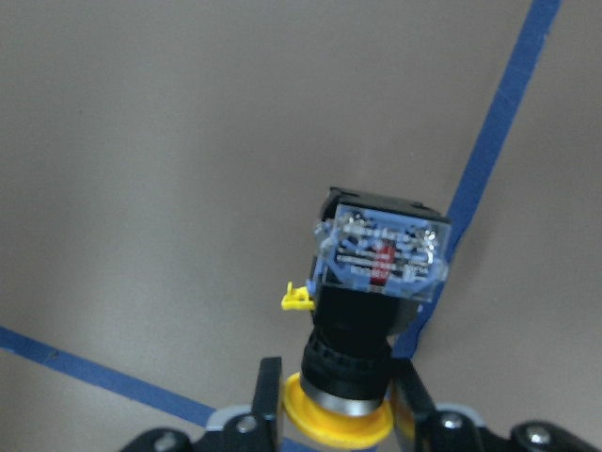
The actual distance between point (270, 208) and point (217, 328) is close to 2.2 inches.
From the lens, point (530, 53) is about 6.3 inches away.
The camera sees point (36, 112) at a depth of 7.0 inches.
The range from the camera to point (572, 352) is 6.7 inches.
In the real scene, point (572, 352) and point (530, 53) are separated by 4.5 inches, point to point.
